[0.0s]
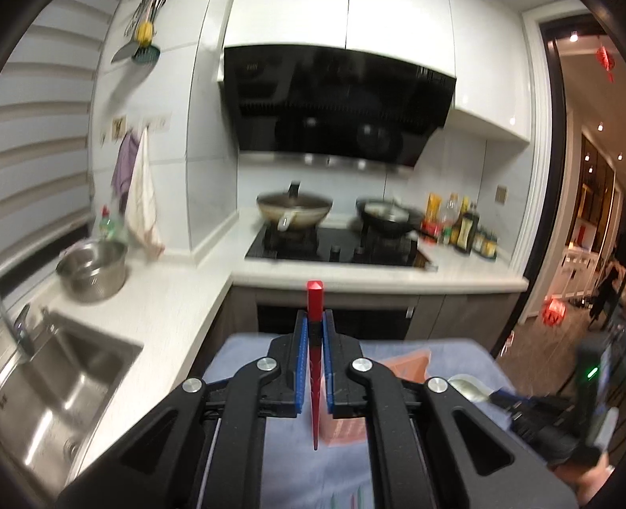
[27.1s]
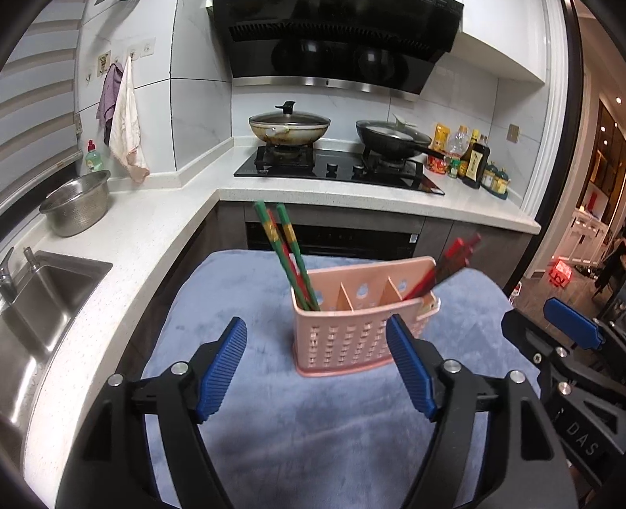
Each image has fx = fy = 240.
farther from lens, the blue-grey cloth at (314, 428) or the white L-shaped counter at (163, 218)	The white L-shaped counter
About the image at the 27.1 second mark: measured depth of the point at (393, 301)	30 centimetres
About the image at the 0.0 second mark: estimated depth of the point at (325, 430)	32 centimetres
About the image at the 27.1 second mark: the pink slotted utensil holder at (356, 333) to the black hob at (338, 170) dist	73 centimetres
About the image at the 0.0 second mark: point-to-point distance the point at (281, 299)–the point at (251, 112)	79 centimetres
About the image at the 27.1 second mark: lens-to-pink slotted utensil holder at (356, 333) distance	25 centimetres
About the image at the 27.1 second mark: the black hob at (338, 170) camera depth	87 centimetres
